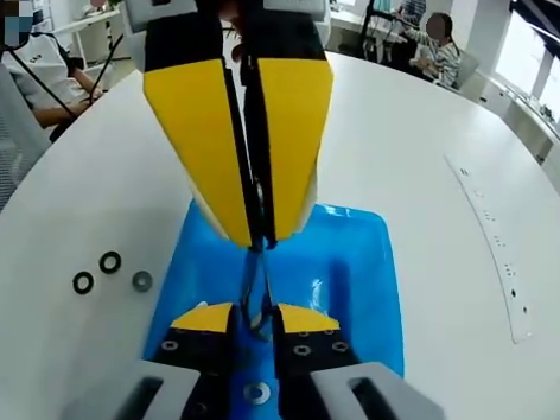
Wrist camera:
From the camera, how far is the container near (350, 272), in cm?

17.5cm

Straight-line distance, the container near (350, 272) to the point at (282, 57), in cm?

15.4cm

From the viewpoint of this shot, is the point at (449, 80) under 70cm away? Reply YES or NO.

NO

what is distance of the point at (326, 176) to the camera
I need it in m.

0.252m

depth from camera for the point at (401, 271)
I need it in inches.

7.6in

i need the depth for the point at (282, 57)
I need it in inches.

2.3in

